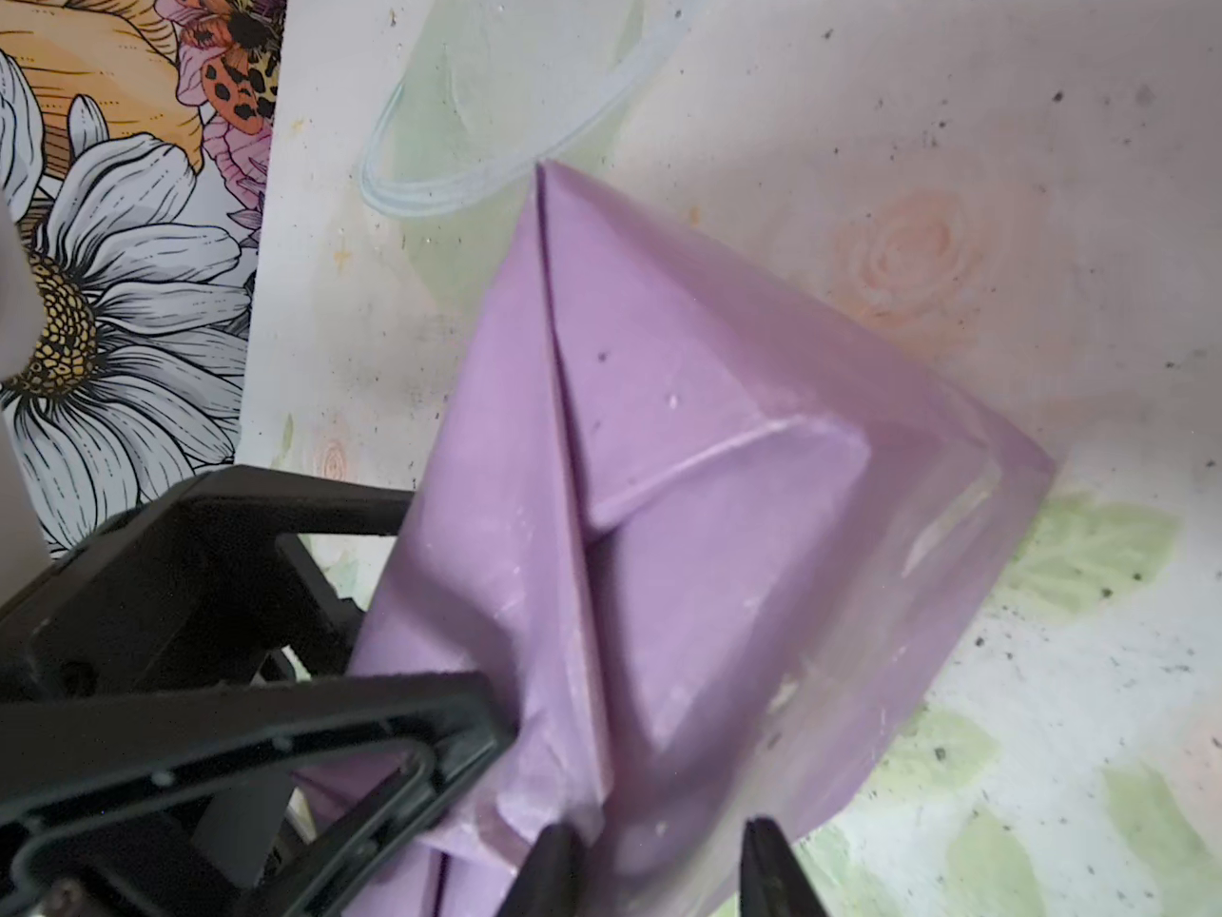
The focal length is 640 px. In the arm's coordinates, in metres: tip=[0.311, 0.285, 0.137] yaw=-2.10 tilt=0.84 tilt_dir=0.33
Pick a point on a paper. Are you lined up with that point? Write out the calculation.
Paper: pixel (700, 498)
Where the gripper would land, going straight down: (650, 856)
Offset right in the image ≈ 0.016 m
Offset up in the image ≈ 0.048 m
Image right, in the arm's axes = (cos(yaw), sin(yaw)) = (cos(-2.10), sin(-2.10)) = (-0.505, -0.863)
Image up, in the arm's axes = (-sin(yaw), cos(yaw)) = (0.863, -0.505)
Move = offset right × image right + offset up × image up = 0.016 × (-0.505, -0.863) + 0.048 × (0.863, -0.505) = (0.033, -0.038) m
Goal = tip + move = (0.311, 0.285) + (0.033, -0.038) = (0.344, 0.247) m
Distance to move = √(0.033² + (-0.038)²) = 0.050 m
Lined up (within 0.02 m)? 0.050 ≥ 0.02, so no
